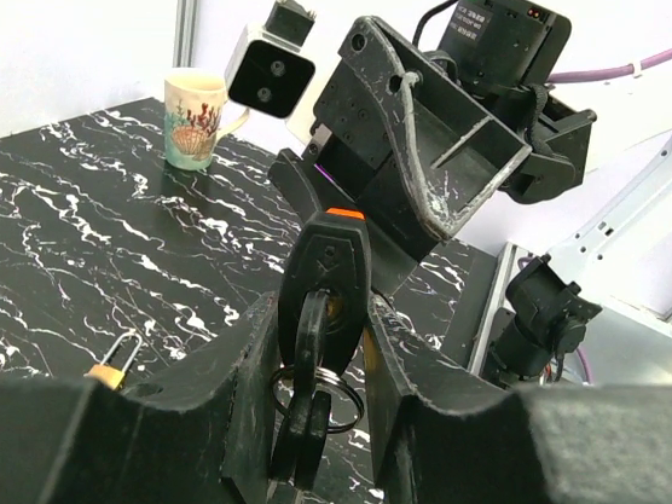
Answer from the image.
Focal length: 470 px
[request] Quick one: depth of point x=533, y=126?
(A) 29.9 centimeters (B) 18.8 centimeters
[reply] (A)
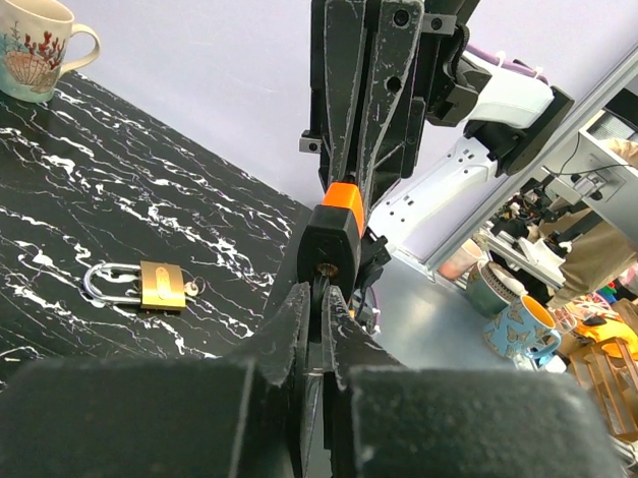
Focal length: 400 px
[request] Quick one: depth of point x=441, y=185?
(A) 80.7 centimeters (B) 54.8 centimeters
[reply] (B)
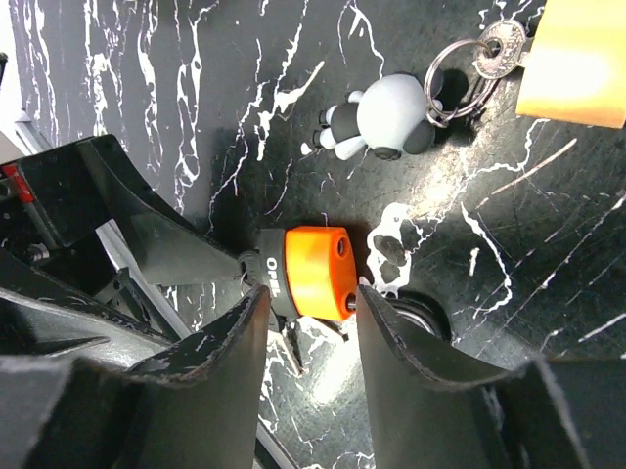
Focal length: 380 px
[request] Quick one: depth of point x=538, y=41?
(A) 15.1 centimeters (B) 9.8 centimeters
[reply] (B)
